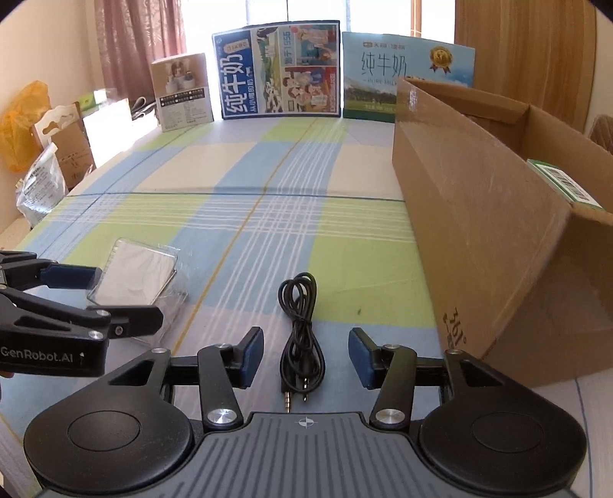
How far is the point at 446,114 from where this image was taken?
5.32 inches

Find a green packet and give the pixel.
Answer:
(563, 184)

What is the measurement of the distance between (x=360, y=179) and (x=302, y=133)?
203 mm

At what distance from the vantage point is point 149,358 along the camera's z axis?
80mm

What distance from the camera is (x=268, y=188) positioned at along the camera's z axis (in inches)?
13.14

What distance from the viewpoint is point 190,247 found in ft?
0.851

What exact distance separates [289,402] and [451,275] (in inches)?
4.73

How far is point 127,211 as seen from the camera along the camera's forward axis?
1.055 feet

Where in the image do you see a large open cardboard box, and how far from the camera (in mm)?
(479, 215), 119 mm

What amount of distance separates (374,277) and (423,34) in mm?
934

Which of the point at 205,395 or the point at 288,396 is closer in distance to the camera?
the point at 205,395

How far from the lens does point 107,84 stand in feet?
4.042

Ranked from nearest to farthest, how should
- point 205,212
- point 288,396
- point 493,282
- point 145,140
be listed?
point 493,282
point 288,396
point 205,212
point 145,140

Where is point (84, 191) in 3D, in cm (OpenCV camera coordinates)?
(-38.7, -13.1, 38.6)

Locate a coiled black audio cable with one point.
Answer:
[301, 333]

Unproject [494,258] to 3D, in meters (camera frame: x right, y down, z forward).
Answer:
(0.081, -0.003, 0.105)

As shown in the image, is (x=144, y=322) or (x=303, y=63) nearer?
(x=144, y=322)

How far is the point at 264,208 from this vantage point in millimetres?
303

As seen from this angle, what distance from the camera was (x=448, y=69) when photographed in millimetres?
408

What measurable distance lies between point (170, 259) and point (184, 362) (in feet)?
0.402
